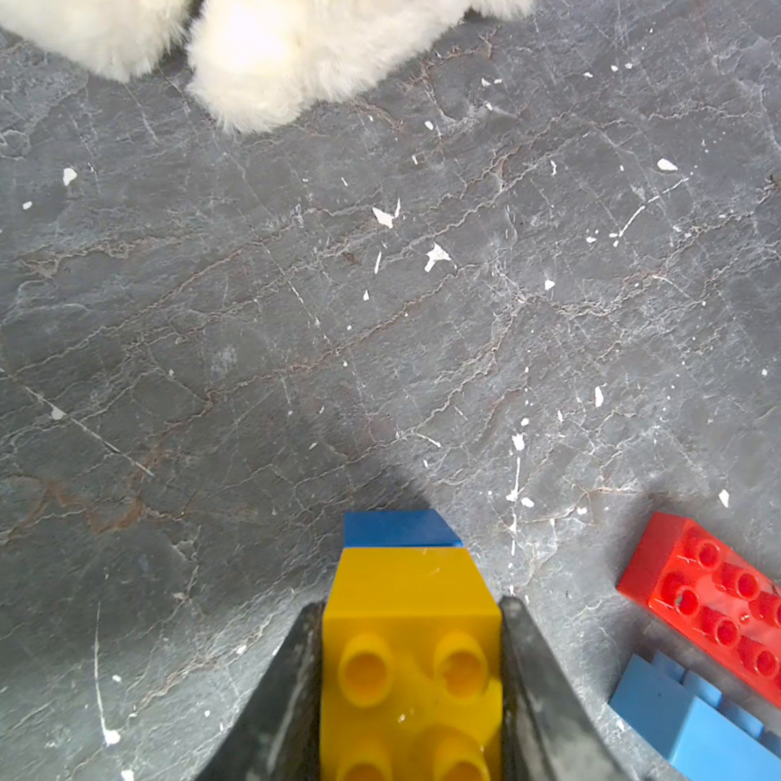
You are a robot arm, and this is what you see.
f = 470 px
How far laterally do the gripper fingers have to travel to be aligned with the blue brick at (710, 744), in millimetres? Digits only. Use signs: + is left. -88
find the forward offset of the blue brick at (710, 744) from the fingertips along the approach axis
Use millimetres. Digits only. 14
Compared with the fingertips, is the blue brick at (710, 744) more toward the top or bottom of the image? bottom
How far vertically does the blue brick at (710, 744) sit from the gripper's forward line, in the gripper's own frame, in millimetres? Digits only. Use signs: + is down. 67
